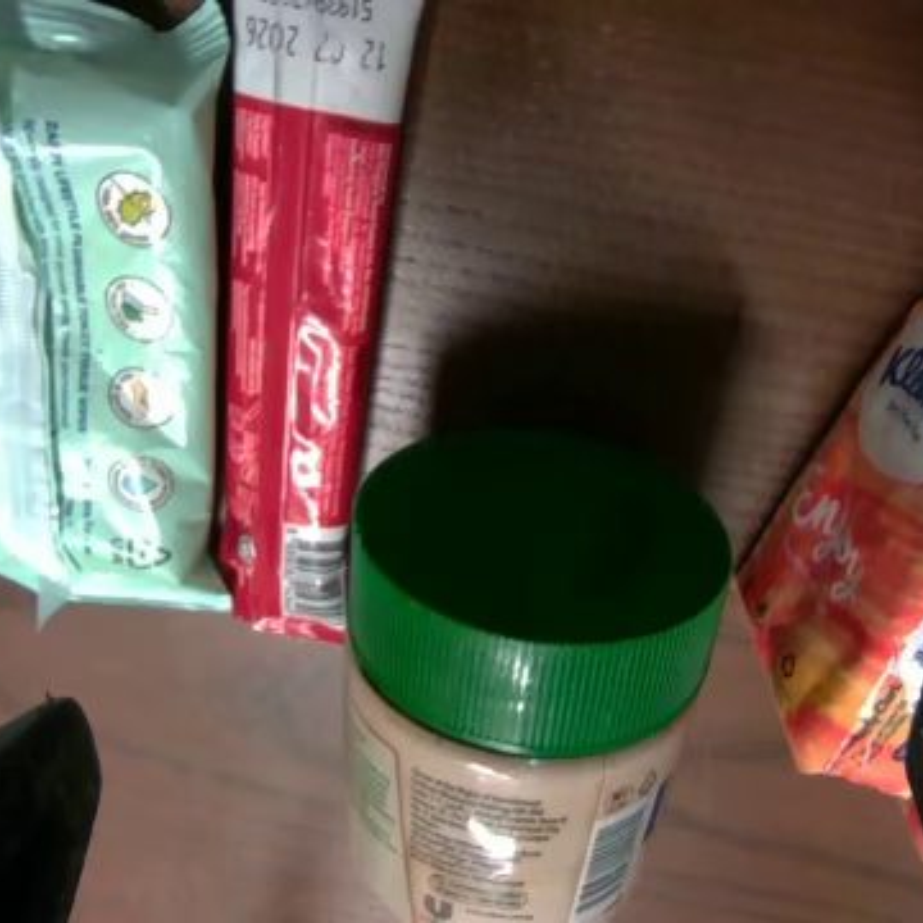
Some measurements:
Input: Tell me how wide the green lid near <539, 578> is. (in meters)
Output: Looks like 0.059 m.
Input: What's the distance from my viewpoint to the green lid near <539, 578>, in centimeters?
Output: Close to 13.0 cm.
